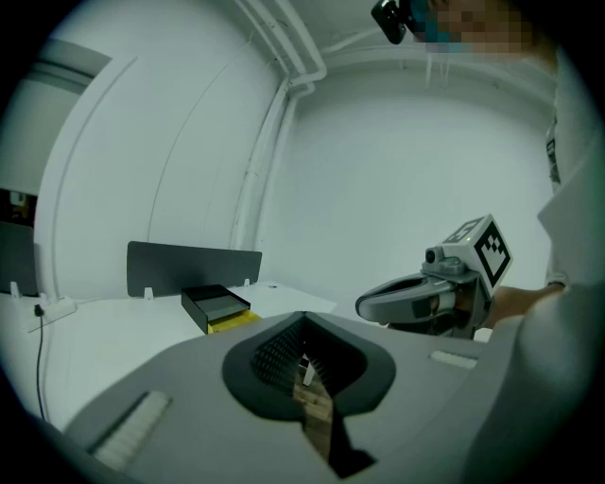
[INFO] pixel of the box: (216, 303)
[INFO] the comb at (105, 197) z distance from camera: no comb visible
